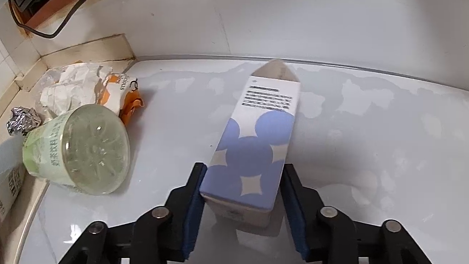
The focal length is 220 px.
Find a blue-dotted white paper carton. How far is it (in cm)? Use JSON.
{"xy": [240, 184], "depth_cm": 10.1}
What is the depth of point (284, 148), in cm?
11.1
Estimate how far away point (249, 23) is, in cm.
19.9
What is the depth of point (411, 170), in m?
0.119
